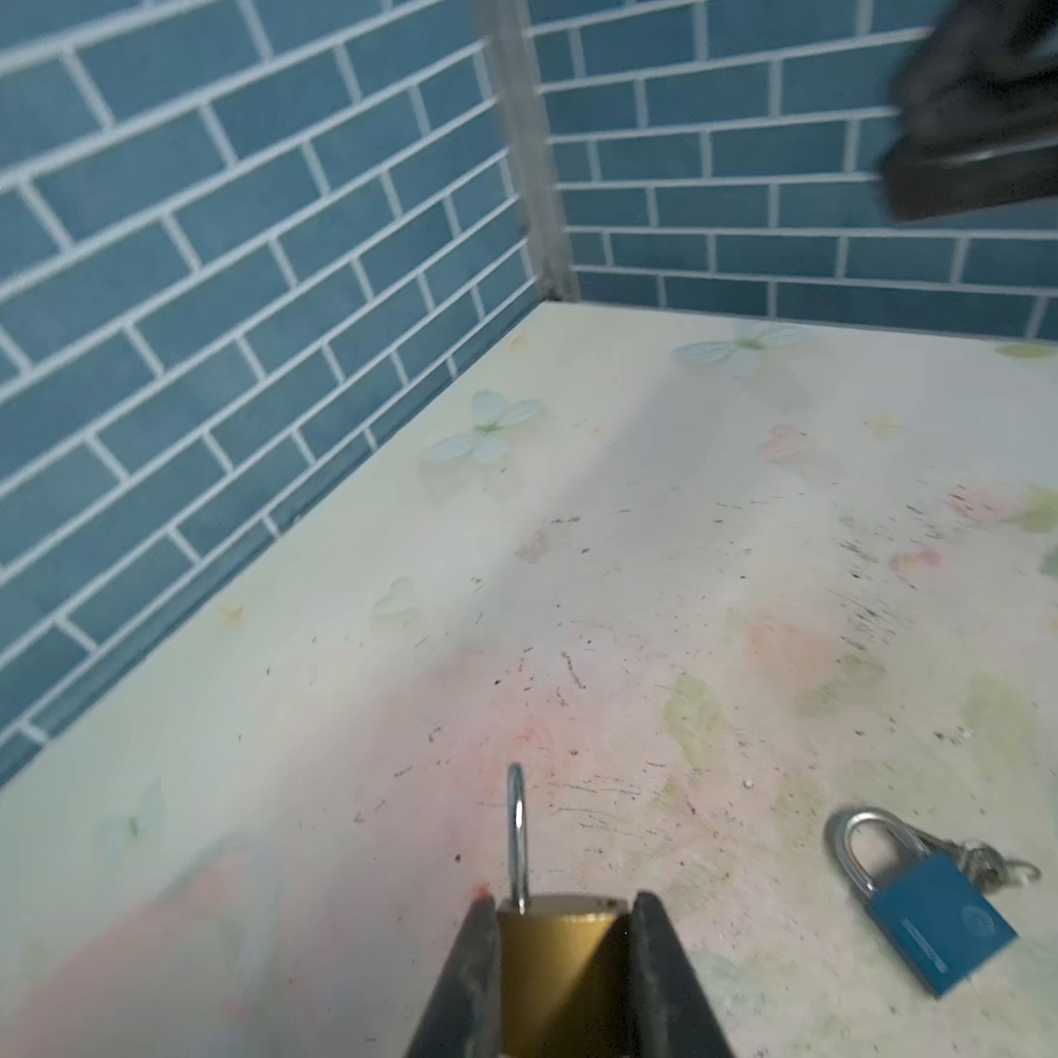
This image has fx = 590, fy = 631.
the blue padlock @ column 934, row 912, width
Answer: 38 millimetres
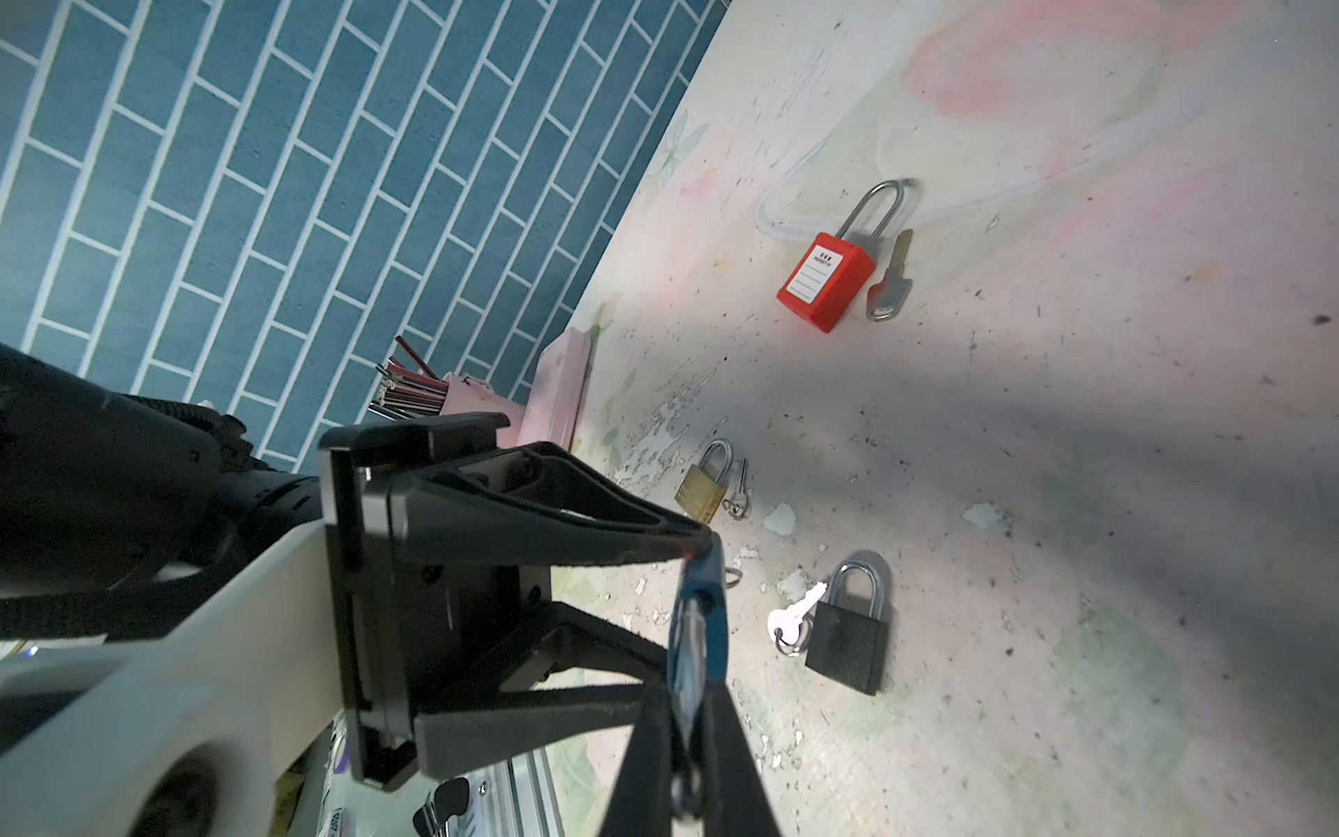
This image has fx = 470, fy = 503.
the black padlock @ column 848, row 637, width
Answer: 32 millimetres
